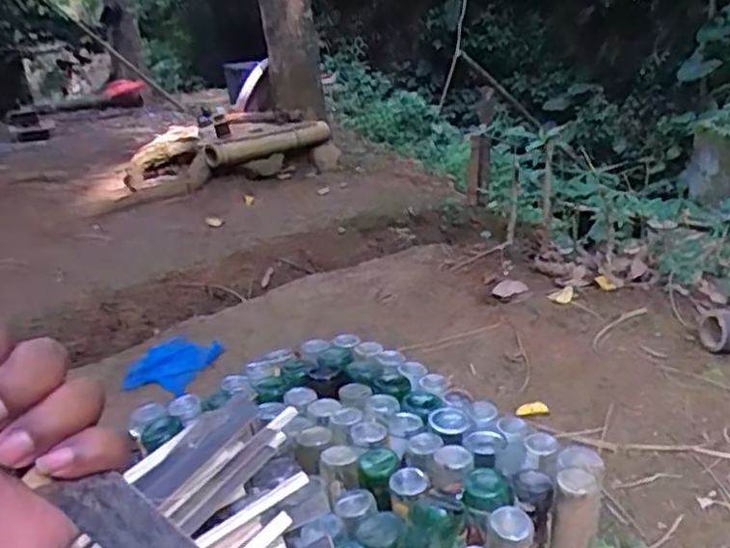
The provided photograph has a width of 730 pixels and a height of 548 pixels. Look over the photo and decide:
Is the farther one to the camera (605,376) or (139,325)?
(139,325)

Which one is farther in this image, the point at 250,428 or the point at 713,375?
the point at 713,375

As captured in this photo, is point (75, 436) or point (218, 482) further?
point (218, 482)

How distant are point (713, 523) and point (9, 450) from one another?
119.5 centimetres

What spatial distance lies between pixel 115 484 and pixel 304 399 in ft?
3.076

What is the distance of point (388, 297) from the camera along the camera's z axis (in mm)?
2129

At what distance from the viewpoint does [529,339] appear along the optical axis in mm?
1803

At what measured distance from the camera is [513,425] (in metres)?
1.117

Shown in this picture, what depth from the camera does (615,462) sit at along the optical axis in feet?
4.270

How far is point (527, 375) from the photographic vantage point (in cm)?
160.9

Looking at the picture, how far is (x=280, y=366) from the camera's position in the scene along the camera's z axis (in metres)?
1.338

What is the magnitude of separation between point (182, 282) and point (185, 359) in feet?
2.257

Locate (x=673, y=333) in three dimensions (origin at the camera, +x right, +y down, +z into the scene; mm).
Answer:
(820, 158, 1792)

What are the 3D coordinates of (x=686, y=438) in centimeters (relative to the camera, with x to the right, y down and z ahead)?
(65.3, 33.4, 136.8)

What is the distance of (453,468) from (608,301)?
113.9cm

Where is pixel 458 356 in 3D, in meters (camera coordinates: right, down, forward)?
(0.243, 0.214, 1.777)

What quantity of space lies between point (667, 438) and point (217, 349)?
1139 millimetres

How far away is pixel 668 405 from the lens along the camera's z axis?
1.476 m

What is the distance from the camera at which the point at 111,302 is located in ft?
7.572

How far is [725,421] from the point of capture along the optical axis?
141.7 centimetres

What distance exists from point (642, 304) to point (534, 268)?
1.424 ft

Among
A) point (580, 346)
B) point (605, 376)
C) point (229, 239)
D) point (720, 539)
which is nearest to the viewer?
point (720, 539)

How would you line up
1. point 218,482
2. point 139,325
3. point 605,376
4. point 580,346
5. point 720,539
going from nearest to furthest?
point 218,482 → point 720,539 → point 605,376 → point 580,346 → point 139,325
